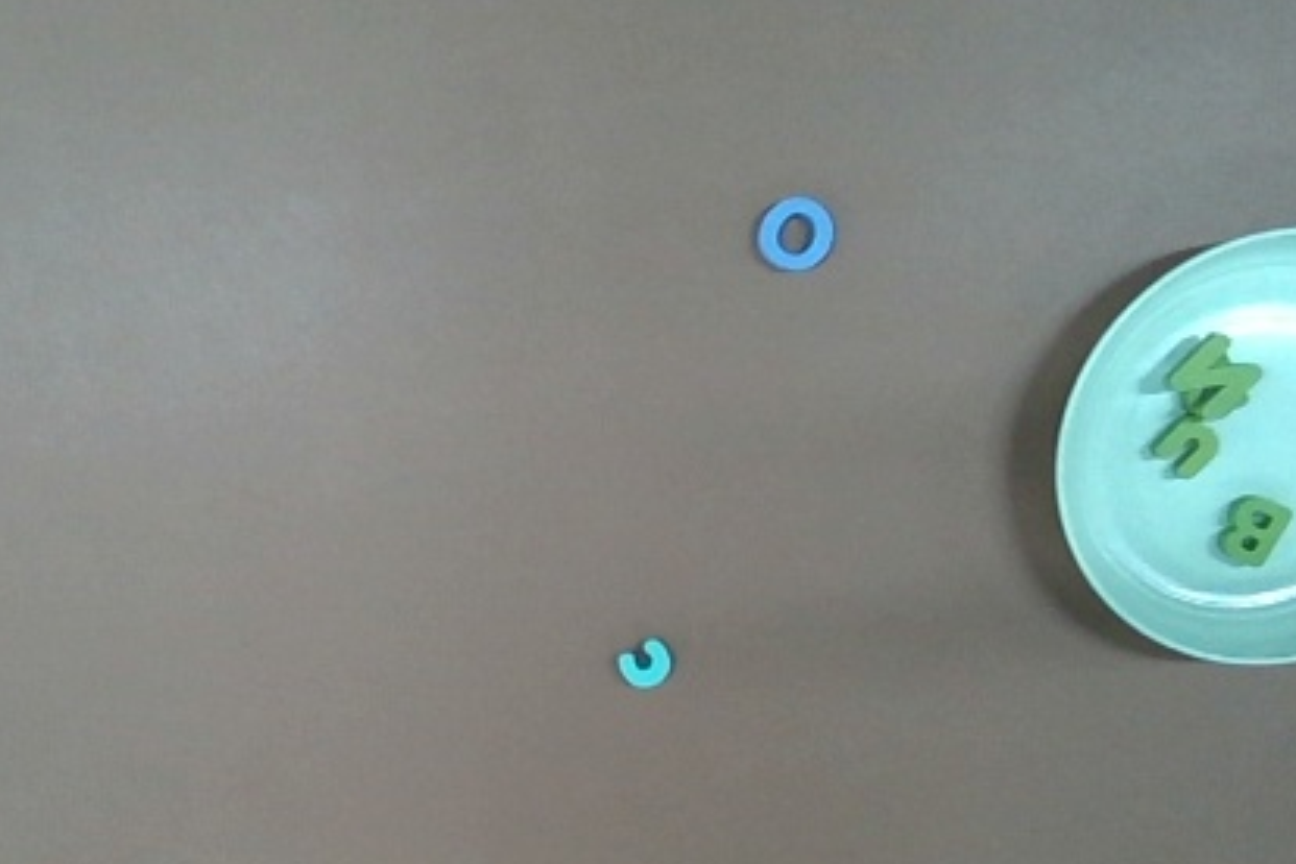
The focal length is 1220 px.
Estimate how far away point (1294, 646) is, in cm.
56.6
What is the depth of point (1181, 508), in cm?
57.4
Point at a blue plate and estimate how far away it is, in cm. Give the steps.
Location: (1288, 524)
Endpoints: (1260, 236), (1260, 662)
Apparent span = 662 - 236 = 426 px
True span: about 19.5 cm
Depth = focal length * true span / apparent span = 1220 * 19.5 / 426 = 55.8 cm
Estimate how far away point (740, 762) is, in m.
0.624
